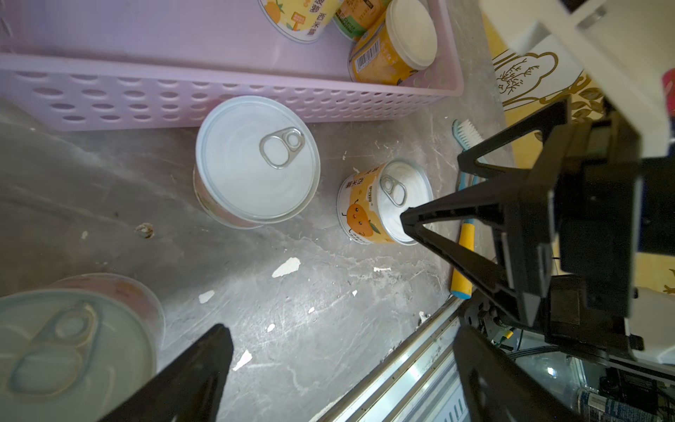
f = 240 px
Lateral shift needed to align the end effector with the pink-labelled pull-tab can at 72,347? Best guess: 108 millimeters left.
